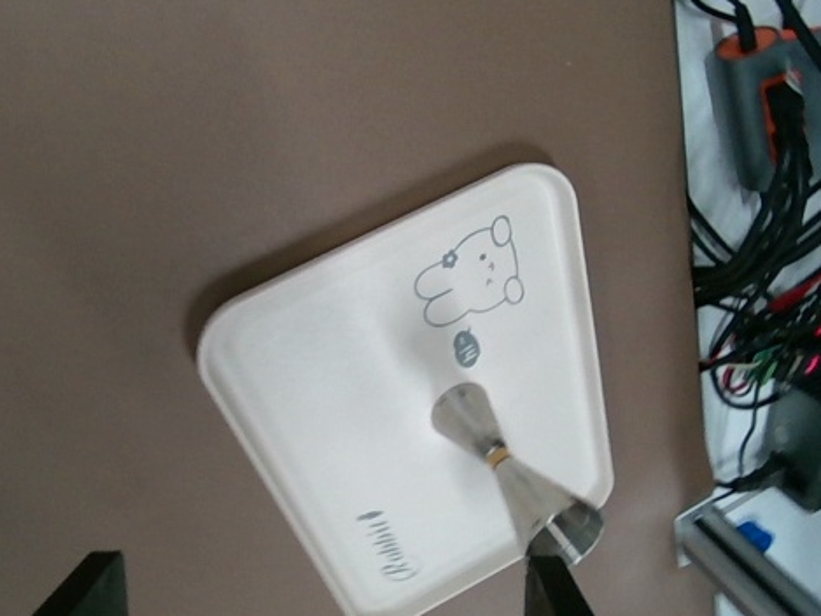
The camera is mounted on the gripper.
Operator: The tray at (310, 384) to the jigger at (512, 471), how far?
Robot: 12.1 cm
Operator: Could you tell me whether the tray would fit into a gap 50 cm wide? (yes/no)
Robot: yes
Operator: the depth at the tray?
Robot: 37.7 cm
